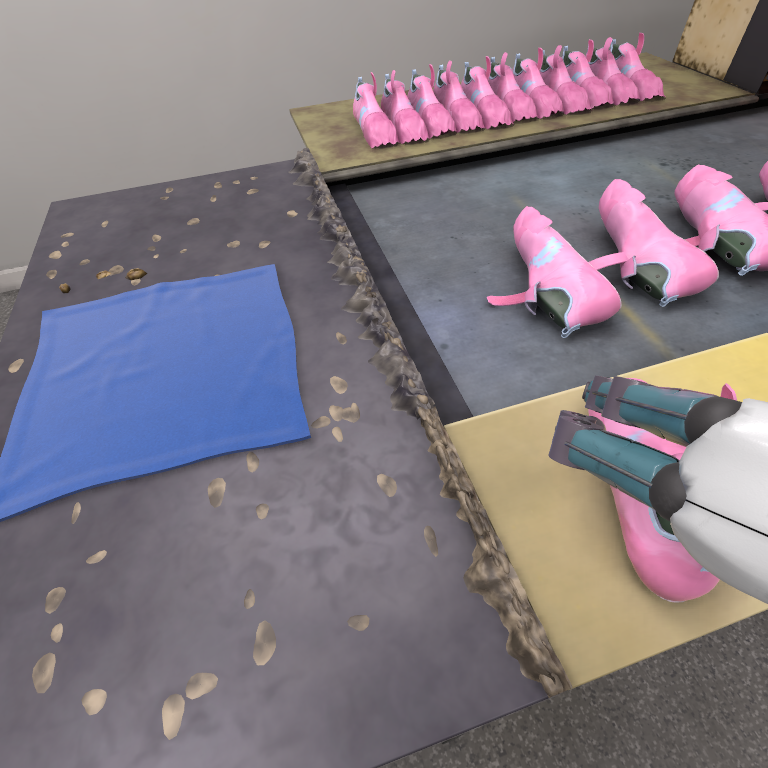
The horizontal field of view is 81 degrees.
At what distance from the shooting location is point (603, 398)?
0.24m

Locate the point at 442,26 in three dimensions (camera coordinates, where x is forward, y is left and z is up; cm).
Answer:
(186.7, -24.2, 147.9)

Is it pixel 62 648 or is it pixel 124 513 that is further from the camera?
pixel 124 513

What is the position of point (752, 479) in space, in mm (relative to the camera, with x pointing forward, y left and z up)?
(150, -123, -32)

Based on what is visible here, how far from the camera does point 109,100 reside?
1.72 meters

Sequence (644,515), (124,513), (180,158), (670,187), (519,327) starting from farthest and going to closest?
(180,158), (670,187), (519,327), (124,513), (644,515)

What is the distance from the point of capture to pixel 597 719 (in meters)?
0.98

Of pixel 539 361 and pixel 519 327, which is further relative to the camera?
pixel 519 327

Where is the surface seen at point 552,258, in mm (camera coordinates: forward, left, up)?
(608, -227, 169)

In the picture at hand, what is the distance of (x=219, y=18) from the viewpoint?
5.390 ft

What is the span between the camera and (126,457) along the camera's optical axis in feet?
1.53

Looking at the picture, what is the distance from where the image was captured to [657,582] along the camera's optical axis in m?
0.34

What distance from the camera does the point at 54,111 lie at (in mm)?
1694

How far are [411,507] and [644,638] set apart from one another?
20.3 cm

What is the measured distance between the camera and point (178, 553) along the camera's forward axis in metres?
0.40

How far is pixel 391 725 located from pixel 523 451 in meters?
0.25

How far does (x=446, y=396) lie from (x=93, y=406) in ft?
1.33

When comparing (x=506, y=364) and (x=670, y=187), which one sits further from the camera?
(x=670, y=187)

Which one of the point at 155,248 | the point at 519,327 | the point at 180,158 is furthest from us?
the point at 180,158

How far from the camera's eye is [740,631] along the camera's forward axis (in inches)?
42.37

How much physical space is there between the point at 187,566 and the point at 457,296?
48.1 centimetres

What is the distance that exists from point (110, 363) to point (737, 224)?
2.869 feet

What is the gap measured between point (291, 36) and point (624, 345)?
1.86 metres
